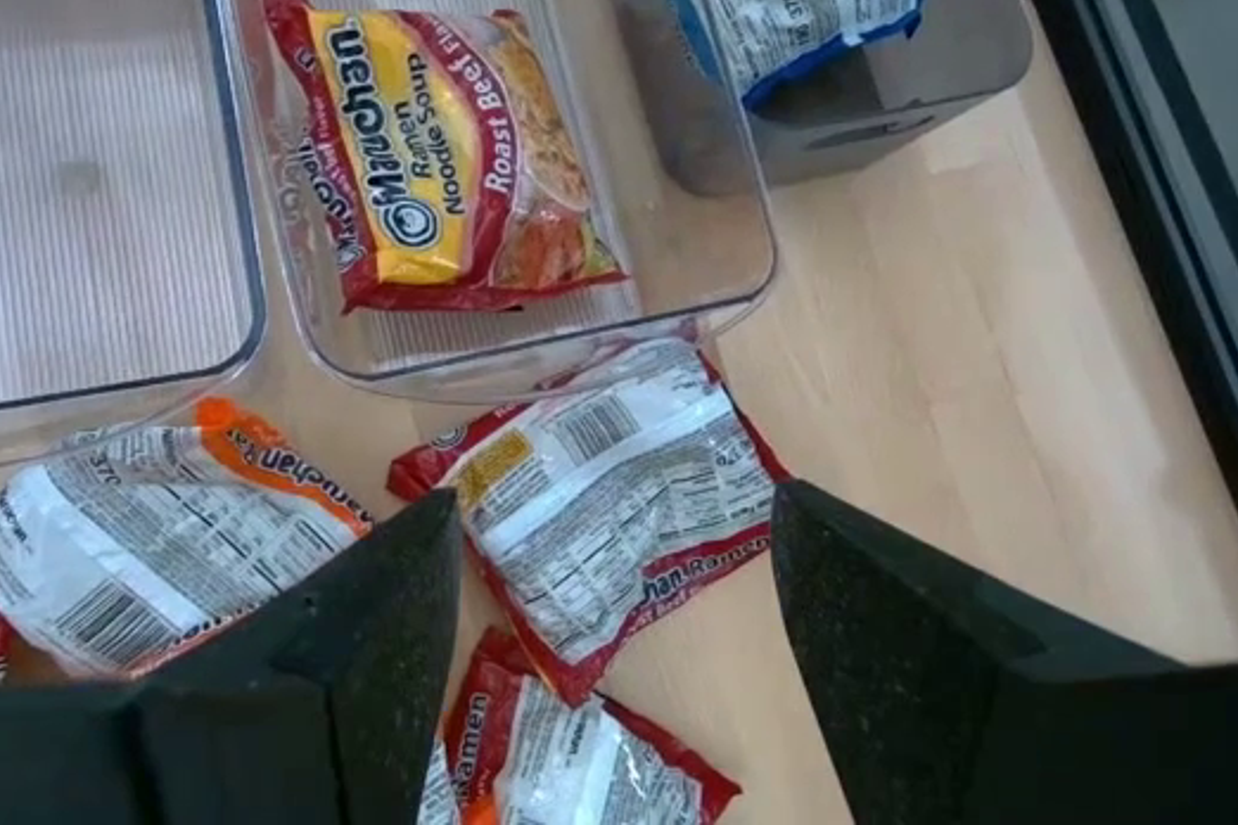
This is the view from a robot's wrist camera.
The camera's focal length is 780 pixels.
width of the red-and-silver packet at (613,506) (inches): 5
